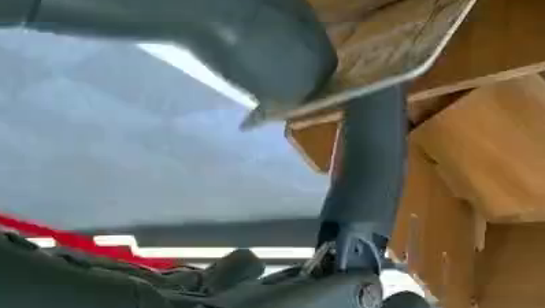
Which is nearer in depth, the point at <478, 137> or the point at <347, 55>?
the point at <347, 55>

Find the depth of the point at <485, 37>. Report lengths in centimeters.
14.5 centimetres

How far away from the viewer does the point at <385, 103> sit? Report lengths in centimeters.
15.4 centimetres

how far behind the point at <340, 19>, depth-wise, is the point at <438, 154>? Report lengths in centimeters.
8.1 centimetres

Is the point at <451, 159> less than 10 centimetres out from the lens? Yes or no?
no

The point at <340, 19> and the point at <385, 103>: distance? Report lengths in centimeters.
2.5 centimetres

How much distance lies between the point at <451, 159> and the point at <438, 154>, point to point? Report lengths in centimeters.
0.6 centimetres

